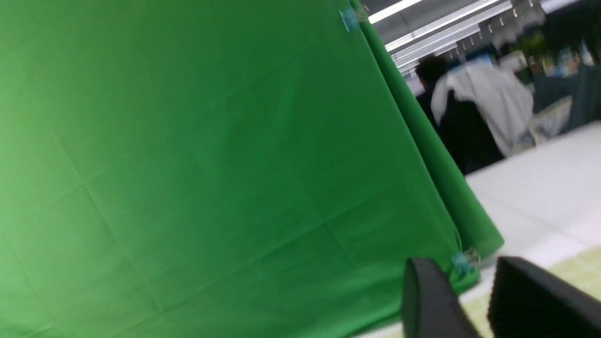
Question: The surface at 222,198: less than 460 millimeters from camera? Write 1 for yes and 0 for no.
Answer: 0

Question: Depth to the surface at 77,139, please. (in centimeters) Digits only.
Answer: 71.4

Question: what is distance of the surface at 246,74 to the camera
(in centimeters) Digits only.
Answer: 67.5

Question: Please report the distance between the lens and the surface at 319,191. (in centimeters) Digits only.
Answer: 68.6

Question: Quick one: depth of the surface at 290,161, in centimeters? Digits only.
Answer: 68.3

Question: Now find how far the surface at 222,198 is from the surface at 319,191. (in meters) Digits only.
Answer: 0.159

